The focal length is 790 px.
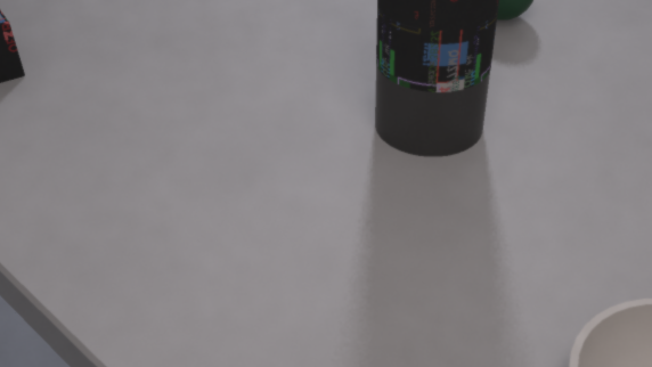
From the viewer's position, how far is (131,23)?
53.8cm

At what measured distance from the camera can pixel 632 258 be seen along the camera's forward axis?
353mm

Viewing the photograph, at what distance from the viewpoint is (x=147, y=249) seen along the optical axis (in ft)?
1.20

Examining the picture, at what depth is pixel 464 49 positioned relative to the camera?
37.8 cm

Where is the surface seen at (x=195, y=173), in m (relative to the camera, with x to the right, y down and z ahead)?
(-0.066, -0.005, 0.408)

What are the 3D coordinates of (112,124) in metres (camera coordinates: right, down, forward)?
(-0.117, -0.032, 0.444)

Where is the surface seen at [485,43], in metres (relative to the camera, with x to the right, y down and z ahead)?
(0.078, -0.068, 0.384)

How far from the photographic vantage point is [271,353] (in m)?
0.32

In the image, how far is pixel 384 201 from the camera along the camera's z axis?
1.274ft

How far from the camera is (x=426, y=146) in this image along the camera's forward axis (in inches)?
16.21

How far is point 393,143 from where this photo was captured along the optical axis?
421mm

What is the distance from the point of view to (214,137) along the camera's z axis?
433 mm
